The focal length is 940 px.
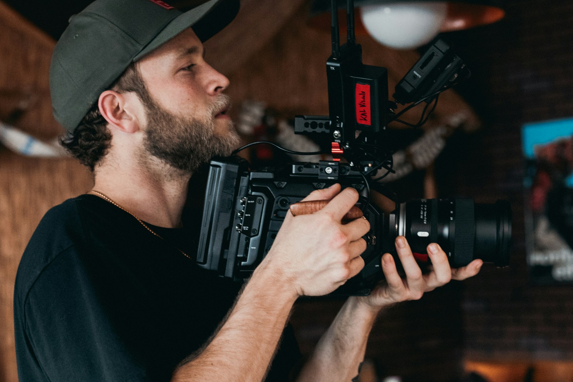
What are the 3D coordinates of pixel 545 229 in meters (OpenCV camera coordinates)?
(1.34, 0.20, 4.87)

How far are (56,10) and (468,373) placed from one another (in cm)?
284

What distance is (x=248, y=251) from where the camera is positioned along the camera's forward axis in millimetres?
1187

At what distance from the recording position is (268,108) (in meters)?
4.16

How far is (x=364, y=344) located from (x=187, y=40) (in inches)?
20.6

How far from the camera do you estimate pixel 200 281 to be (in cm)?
122

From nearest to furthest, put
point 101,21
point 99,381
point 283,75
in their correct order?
point 99,381
point 101,21
point 283,75

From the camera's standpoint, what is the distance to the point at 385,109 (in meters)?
1.22

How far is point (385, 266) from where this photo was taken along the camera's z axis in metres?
1.23

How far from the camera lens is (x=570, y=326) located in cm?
483

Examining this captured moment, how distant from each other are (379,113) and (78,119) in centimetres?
39

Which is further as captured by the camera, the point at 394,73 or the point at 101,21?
the point at 394,73

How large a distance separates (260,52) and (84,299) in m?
3.18

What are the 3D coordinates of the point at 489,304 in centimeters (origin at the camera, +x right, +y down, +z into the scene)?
(113, 63, 523)

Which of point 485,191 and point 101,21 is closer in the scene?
point 101,21

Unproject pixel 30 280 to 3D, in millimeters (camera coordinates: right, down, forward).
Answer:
(-289, 101, 1064)

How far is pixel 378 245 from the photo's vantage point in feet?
4.02

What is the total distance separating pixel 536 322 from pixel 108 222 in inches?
164

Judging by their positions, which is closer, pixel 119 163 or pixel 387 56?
pixel 119 163

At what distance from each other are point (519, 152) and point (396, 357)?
129cm

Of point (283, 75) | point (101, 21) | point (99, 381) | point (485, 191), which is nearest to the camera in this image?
point (99, 381)

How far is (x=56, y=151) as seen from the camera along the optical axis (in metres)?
3.49

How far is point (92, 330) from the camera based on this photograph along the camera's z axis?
39.9 inches
